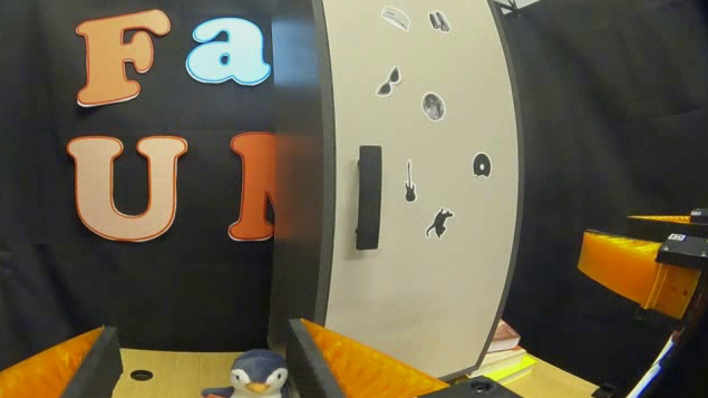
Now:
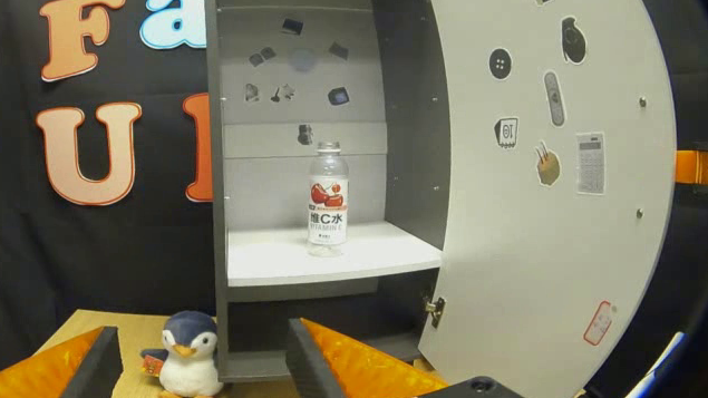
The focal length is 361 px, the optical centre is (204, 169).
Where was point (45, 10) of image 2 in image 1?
[82, 29]
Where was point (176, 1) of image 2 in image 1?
[224, 34]
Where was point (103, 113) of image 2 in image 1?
[145, 145]
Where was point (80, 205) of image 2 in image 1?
[112, 241]
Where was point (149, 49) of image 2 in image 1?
[195, 82]
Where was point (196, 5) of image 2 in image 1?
[246, 40]
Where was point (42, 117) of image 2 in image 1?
[75, 145]
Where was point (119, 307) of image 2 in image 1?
[152, 345]
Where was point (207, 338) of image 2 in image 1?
[281, 373]
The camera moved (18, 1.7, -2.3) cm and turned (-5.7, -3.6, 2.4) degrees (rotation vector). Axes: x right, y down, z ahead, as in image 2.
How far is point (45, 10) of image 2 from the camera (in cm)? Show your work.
Same point in image 1: (82, 29)
Lens distortion: too large to triangulate
Depth by eye: about 98.8 cm
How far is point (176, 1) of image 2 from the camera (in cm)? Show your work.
Same point in image 1: (224, 34)
Lens distortion: too large to triangulate
Depth by eye: about 96.7 cm
